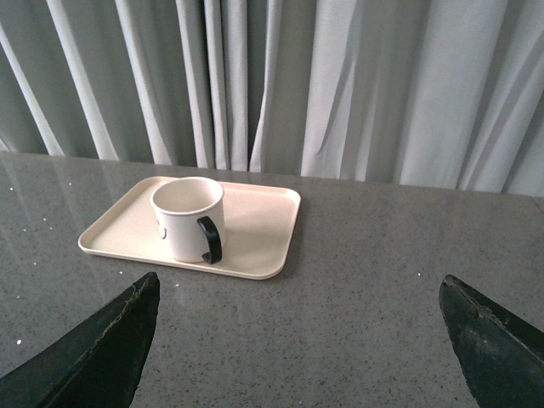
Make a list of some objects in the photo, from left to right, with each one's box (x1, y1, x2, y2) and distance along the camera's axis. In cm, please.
- grey curtain: [0, 0, 544, 196], 52.4 cm
- beige tray: [78, 177, 301, 280], 54.3 cm
- white mug: [150, 177, 226, 264], 49.6 cm

